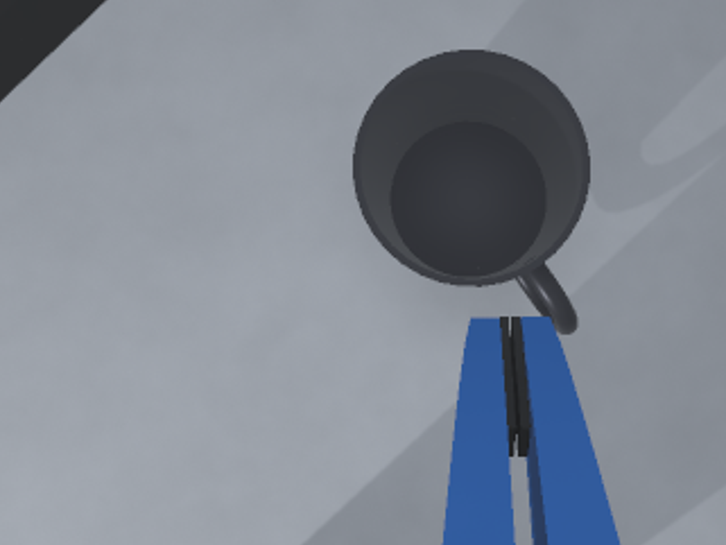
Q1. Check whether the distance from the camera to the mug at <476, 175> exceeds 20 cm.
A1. Yes.

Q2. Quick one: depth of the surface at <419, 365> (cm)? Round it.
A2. 33

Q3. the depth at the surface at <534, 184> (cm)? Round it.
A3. 31

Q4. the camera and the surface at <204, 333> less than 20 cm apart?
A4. No.

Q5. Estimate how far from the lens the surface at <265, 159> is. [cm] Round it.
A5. 34

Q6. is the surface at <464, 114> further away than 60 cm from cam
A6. No.

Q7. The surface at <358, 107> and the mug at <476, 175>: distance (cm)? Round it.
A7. 8

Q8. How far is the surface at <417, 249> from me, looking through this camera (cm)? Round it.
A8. 32

